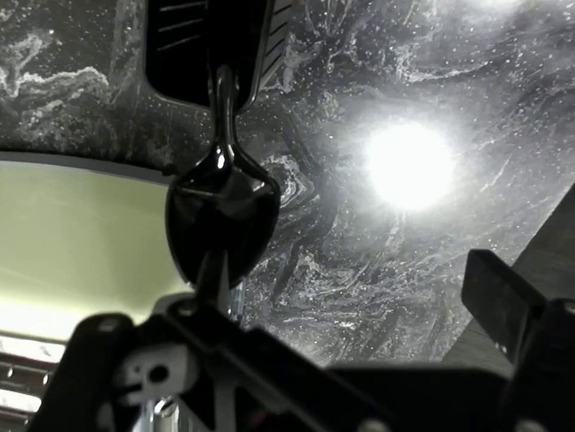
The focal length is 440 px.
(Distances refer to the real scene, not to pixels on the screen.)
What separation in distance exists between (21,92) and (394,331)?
0.396 metres

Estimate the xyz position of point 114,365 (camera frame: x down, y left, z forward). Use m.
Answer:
(0.032, 0.037, 0.092)

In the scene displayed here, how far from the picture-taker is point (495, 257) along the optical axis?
0.492 feet

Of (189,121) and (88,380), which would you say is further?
(189,121)

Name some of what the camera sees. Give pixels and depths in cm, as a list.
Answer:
- holder (259,66): 21.2 cm
- spoon (223,210): 21.2 cm

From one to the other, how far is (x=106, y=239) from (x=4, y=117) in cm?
16.6

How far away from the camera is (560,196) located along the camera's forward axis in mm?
349

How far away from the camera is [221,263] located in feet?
0.468

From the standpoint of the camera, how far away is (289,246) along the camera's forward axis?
0.399m

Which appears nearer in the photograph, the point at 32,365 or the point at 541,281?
the point at 32,365

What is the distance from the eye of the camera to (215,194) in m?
0.214

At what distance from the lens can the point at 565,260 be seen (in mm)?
1292

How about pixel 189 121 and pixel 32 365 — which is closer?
pixel 32 365

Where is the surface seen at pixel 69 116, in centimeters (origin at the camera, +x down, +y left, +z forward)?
(-8.4, 18.3, 35.9)

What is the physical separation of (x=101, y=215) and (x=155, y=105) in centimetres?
9.8

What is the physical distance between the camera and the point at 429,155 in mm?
344

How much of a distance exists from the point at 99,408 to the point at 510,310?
11.5 centimetres

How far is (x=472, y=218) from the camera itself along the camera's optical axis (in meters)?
0.366
